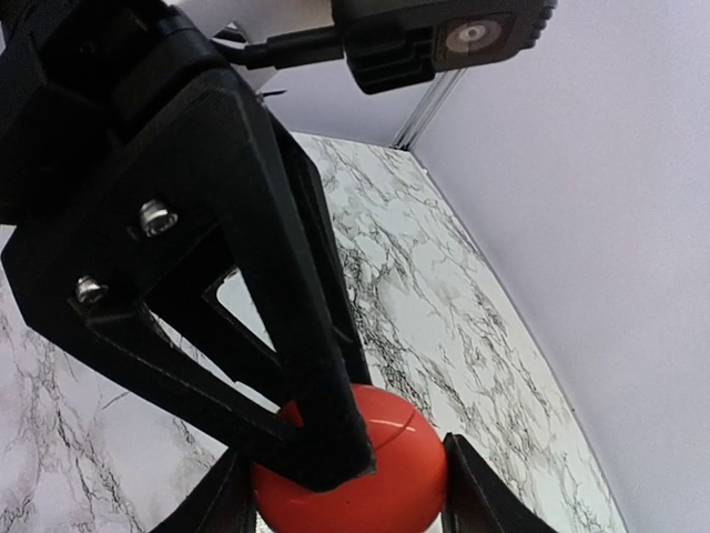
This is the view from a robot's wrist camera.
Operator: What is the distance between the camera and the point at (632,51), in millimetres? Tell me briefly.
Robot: Relative to the camera, the point at (632,51) sits at a depth of 418 mm.
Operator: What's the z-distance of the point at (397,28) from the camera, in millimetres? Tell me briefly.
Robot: The depth of the point at (397,28) is 72 mm.
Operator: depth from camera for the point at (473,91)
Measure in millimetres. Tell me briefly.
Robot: Relative to the camera, the point at (473,91) sits at a depth of 690 mm.
